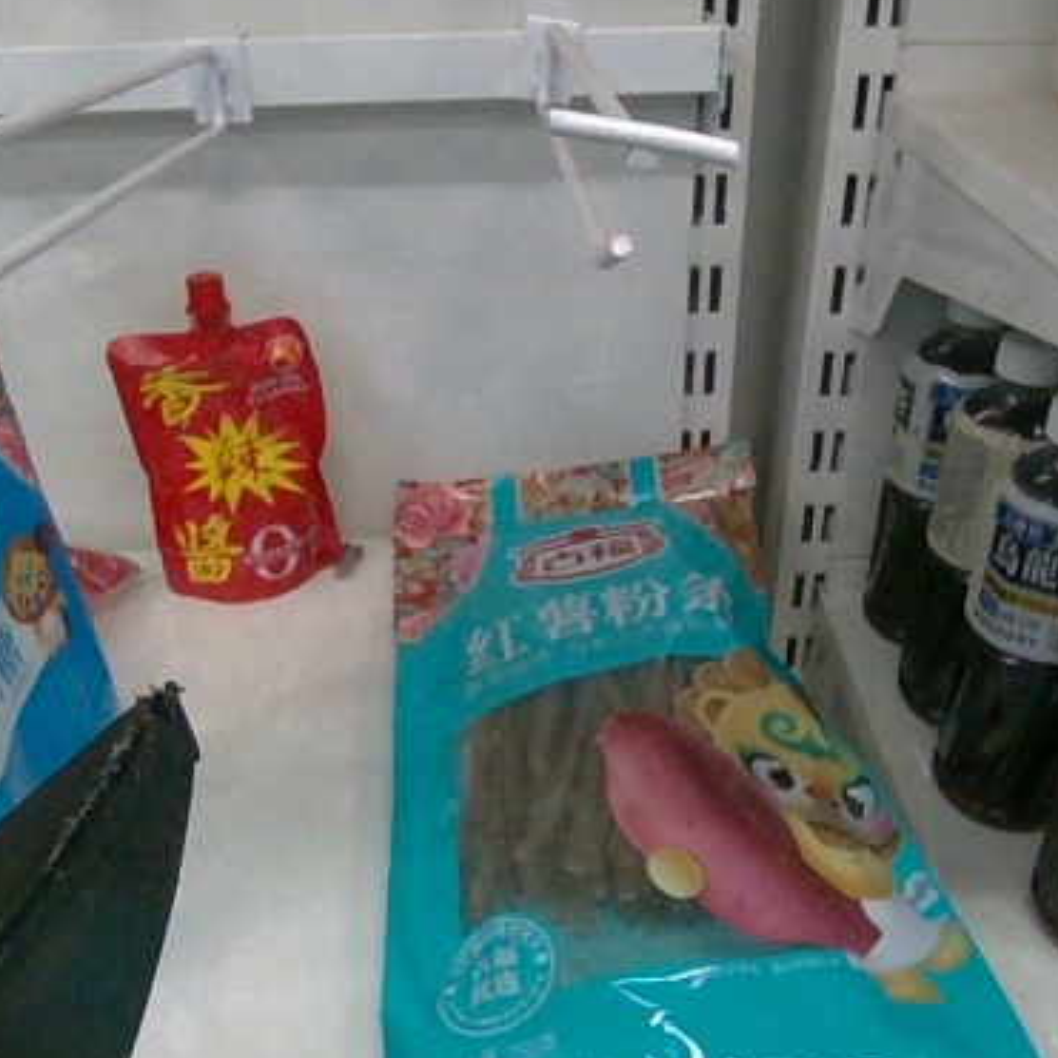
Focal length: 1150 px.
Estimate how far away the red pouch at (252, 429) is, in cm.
56.9
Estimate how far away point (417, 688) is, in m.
0.518
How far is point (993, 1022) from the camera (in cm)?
35.2
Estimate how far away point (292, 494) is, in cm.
59.6
